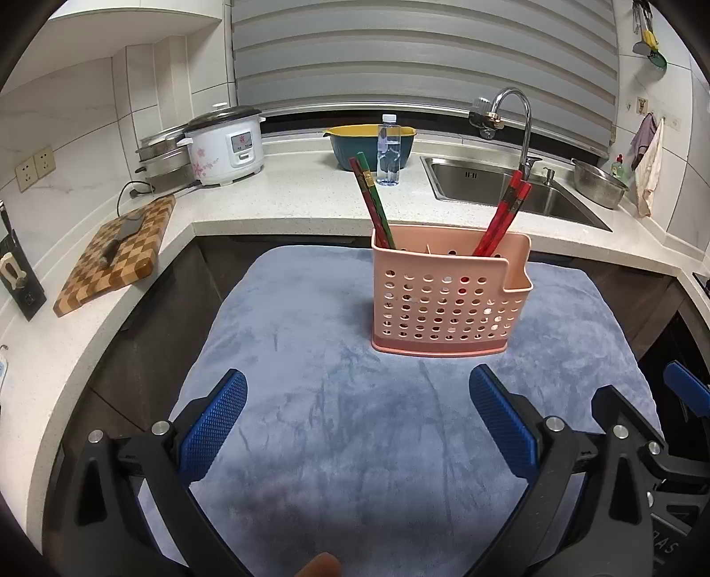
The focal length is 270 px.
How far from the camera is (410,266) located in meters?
0.253

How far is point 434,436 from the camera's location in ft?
0.798

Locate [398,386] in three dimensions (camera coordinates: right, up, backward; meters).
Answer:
(0.049, -0.111, -0.294)

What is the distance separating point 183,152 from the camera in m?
0.686

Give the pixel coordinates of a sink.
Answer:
[502, 187]

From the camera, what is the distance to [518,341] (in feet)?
1.068

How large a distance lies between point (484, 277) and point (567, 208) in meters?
0.810

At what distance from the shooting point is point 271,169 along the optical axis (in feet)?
2.620

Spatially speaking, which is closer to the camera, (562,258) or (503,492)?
(503,492)

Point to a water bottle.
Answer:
(388, 149)

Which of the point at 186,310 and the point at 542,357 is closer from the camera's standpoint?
the point at 542,357

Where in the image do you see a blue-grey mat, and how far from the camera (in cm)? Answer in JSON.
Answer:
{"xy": [311, 355], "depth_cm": 33.2}

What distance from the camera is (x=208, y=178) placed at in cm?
68.2

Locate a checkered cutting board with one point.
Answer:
(115, 253)

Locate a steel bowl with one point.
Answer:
[599,182]

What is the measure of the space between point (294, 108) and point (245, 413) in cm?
104.1

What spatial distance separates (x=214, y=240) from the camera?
22.90 inches

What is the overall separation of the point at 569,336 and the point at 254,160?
87.7cm

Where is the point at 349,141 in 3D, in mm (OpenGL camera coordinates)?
(-15, 388, -650)

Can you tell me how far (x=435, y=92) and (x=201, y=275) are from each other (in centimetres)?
98.6

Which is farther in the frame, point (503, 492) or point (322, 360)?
point (322, 360)

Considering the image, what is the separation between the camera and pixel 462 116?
0.836 meters

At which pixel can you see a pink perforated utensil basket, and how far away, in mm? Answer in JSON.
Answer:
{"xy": [448, 306], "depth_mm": 276}
